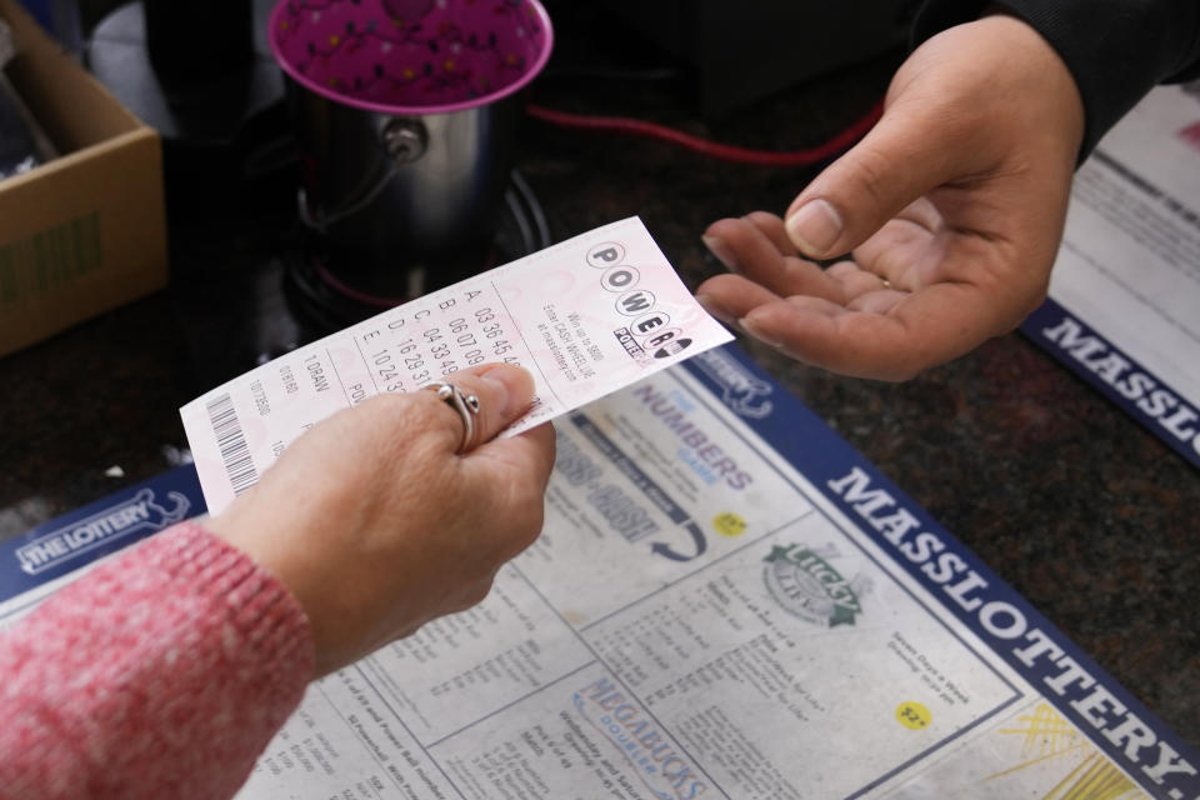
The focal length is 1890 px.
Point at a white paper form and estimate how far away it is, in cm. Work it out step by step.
Pixel: (461, 326)
Opposite edges: (188, 431), (683, 285)
Apparent span = √((683 - 188)² + (431 - 285)²) = 516 px
Physical span ≈ 14.5 cm
Depth = focal length × physical span / apparent span = 1890 × 14.5 / 516 = 53.1 cm
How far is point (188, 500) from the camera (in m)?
0.610
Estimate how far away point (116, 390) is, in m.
0.648
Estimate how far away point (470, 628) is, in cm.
58.9
